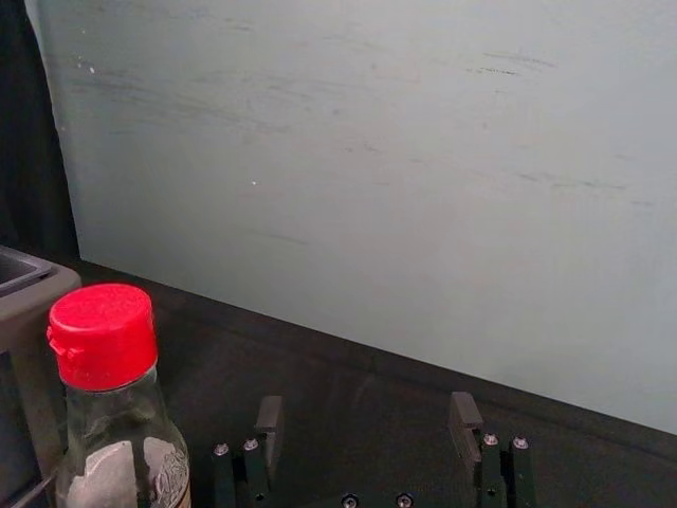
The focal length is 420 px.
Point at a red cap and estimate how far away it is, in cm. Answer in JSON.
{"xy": [99, 330], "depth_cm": 12.0}
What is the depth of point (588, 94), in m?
0.53
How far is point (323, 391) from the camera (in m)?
0.35
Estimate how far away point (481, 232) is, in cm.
64.0
